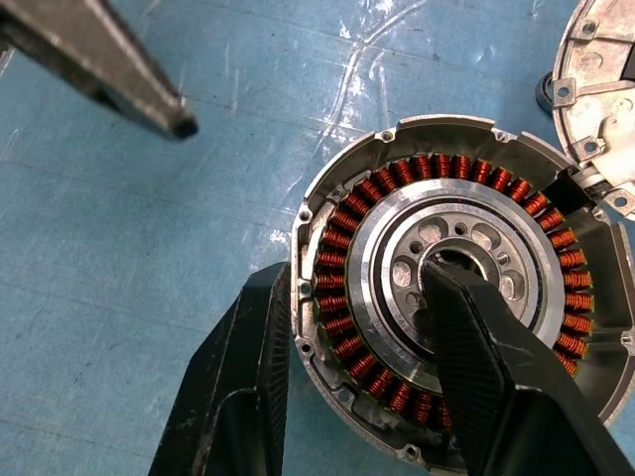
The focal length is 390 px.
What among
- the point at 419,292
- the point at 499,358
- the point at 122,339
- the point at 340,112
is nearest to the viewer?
the point at 499,358

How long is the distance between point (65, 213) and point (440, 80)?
0.502ft

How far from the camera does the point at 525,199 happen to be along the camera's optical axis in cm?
11.4

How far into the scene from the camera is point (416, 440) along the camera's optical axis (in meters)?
0.097

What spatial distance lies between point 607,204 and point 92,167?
0.170m

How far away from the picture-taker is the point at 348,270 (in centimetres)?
10.4

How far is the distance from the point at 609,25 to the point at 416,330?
0.351 feet

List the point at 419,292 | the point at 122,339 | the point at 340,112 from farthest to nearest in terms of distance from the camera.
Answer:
1. the point at 340,112
2. the point at 122,339
3. the point at 419,292

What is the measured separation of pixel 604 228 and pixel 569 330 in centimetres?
3.1

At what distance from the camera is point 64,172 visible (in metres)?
0.142

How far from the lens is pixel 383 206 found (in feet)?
0.355

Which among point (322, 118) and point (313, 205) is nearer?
point (313, 205)

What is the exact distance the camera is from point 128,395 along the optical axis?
125 mm

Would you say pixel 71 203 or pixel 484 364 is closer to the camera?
pixel 484 364

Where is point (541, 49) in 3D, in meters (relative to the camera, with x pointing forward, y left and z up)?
(0.165, -0.098, 0.083)

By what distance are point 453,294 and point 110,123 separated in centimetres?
13.8

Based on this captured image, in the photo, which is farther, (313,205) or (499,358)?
(313,205)

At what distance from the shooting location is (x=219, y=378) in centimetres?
6.0

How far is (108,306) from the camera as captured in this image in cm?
13.1

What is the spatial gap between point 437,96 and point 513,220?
7.3 cm

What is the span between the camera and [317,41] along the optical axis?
0.524 feet

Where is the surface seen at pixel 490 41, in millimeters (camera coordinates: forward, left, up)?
(165, -76, 86)

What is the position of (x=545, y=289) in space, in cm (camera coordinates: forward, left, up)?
(10.1, -6.1, -1.3)
